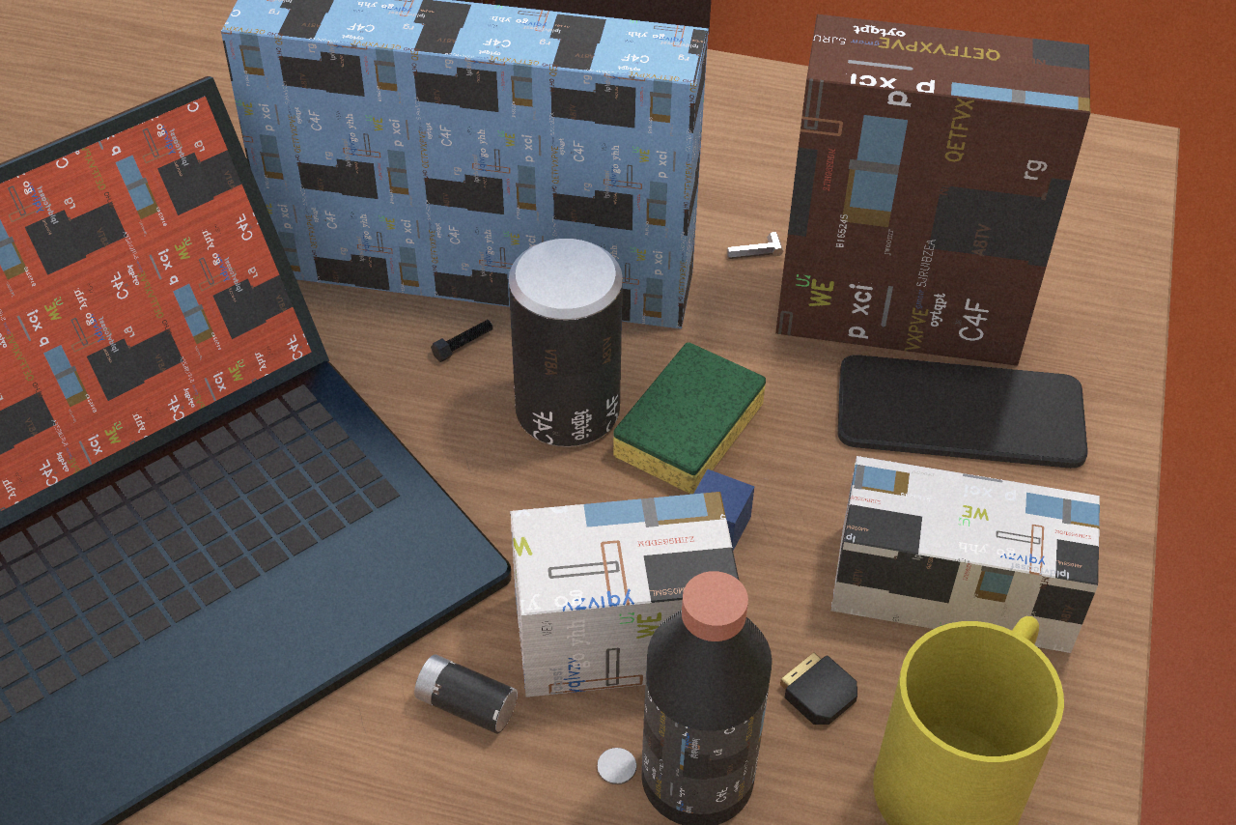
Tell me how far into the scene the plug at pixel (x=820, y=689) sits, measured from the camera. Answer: 91.0 cm
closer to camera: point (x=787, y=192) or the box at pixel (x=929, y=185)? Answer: The box at pixel (x=929, y=185)
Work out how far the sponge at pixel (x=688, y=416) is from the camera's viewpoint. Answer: 101.8 cm
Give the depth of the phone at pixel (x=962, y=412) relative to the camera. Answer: 104.6 cm
